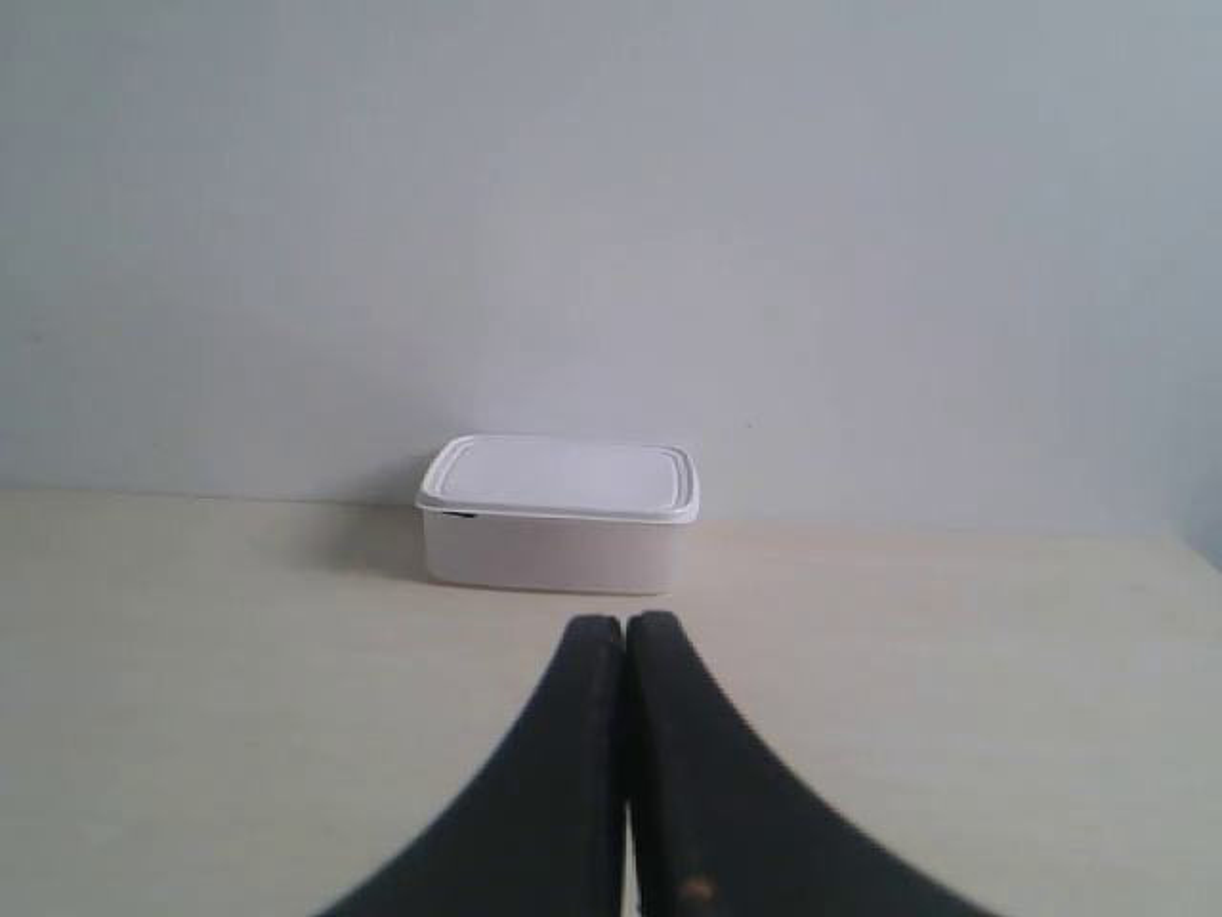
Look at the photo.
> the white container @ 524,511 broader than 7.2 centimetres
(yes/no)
yes
